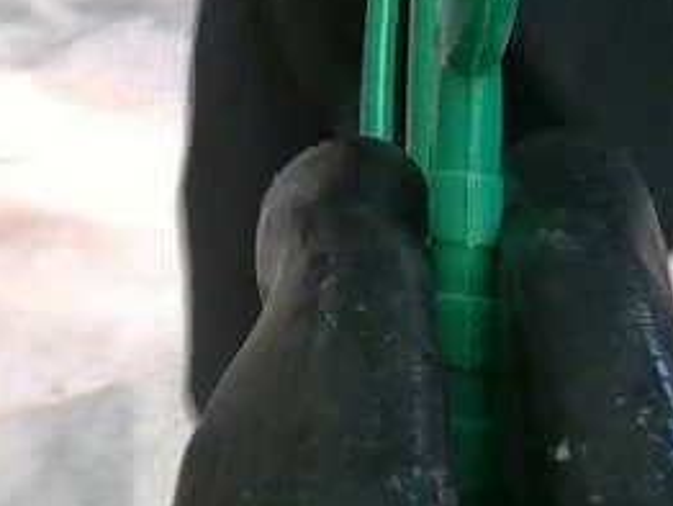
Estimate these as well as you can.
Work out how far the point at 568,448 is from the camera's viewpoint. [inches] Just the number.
2.4
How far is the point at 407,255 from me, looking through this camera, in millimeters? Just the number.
75
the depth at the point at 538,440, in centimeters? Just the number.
6.4
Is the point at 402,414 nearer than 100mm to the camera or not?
Yep
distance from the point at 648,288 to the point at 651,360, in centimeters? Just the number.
0.8
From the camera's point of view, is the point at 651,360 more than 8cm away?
Nope
